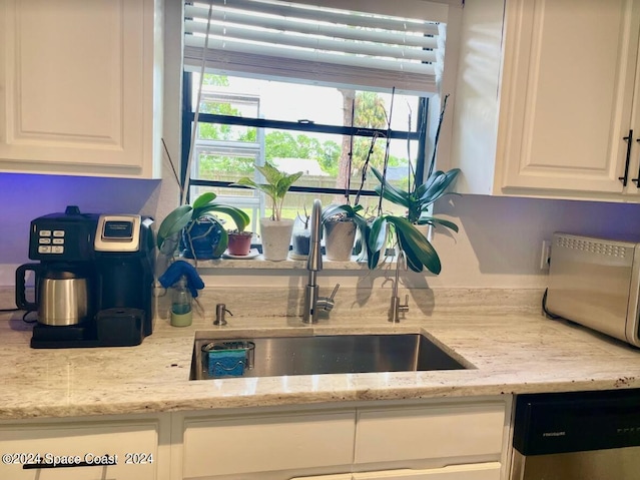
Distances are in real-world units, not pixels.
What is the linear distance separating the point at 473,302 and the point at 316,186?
2.65 feet

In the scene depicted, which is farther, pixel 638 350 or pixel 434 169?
pixel 434 169

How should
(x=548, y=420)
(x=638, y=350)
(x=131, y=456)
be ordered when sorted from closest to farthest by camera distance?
(x=131, y=456), (x=548, y=420), (x=638, y=350)

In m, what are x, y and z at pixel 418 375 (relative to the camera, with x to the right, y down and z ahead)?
(0.27, 0.37, 1.27)

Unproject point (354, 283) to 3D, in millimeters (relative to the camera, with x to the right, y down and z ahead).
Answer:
(134, 169, 1815)

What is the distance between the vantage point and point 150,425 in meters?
1.09

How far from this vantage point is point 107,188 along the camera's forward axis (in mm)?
1595

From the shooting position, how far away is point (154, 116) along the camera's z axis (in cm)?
136

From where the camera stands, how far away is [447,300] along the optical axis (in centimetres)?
190

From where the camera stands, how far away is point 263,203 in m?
1.87

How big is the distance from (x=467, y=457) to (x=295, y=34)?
1520mm

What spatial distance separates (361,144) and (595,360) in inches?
45.1

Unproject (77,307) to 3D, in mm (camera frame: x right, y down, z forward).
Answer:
(-698, 193, 1334)

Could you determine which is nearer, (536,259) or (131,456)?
(131,456)

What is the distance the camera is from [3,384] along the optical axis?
42.4 inches

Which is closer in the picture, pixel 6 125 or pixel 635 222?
pixel 6 125

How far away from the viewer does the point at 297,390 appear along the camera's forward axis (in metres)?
1.14

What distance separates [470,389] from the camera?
1.22 metres

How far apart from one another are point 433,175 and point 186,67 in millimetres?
993

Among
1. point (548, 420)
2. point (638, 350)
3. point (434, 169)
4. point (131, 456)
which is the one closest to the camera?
point (131, 456)

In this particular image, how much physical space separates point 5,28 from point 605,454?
2024mm

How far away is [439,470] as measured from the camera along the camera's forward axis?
4.15 feet

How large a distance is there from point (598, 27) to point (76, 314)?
1.87 metres
